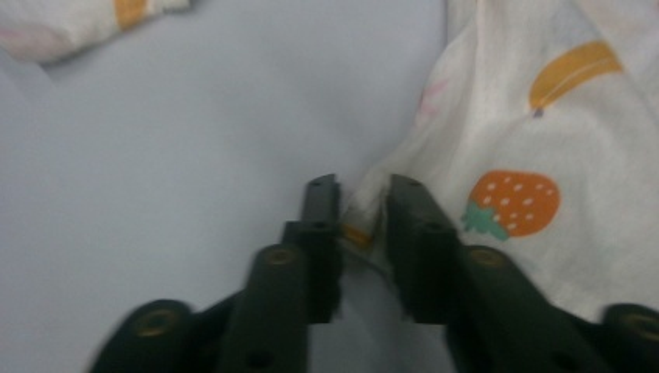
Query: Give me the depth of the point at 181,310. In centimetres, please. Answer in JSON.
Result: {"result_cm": 5.8}
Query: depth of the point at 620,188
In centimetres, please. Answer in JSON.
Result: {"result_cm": 9.7}
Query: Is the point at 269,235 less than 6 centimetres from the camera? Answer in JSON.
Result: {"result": false}
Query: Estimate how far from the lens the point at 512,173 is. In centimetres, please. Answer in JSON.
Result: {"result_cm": 9.6}
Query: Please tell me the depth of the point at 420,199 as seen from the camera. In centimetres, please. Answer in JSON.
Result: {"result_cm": 8.3}
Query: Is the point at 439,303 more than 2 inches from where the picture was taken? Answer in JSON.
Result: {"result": true}
